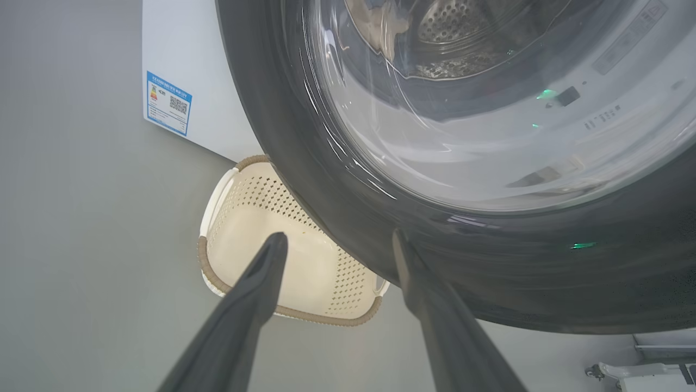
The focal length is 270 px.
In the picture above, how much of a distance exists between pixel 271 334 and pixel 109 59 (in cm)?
59.4

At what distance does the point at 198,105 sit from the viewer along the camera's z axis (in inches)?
16.38

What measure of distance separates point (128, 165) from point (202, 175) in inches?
4.38

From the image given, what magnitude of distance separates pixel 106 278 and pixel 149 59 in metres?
0.31

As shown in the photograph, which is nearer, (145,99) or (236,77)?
(236,77)

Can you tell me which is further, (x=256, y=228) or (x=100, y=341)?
(x=256, y=228)

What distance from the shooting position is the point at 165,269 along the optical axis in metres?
0.40

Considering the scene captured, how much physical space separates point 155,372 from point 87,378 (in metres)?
0.07

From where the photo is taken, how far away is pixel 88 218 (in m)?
0.37

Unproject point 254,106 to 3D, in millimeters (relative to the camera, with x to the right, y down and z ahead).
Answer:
(-102, -92, 296)

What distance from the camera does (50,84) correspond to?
420 mm

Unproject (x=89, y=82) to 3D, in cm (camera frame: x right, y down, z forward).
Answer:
(-45.8, -19.2, 45.7)

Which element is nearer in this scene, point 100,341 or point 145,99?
point 100,341

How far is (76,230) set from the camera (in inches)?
14.16

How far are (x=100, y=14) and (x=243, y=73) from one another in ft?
1.73

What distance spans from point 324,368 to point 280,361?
80 mm

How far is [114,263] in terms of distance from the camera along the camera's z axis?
36.6 cm

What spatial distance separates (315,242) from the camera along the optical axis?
1.837 ft

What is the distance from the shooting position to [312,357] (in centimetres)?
44.5

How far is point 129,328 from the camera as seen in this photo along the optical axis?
1.124 ft

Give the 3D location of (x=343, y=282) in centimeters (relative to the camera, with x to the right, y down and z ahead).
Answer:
(-0.3, 17.6, 50.5)
